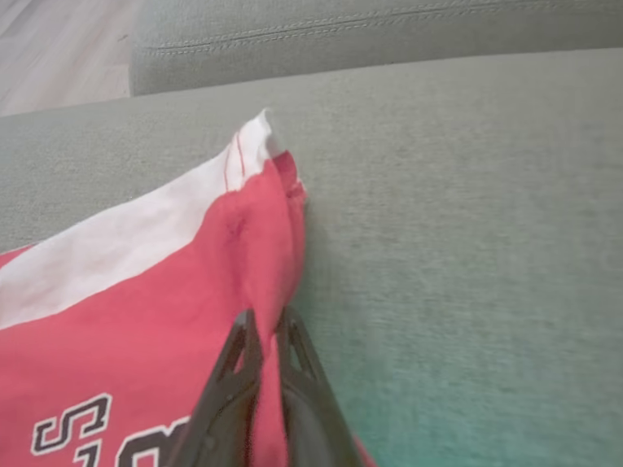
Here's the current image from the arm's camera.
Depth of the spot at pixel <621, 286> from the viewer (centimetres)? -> The spot at pixel <621, 286> sits about 13.9 centimetres away.
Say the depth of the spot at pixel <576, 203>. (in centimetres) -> Its depth is about 16.3 centimetres.
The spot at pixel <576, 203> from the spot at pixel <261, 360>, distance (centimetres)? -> About 14.1 centimetres apart.
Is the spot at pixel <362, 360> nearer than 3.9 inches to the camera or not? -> No
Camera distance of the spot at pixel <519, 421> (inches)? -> Approximately 4.5 inches.
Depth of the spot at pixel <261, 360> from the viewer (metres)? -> The camera is 0.082 metres from the spot at pixel <261, 360>.
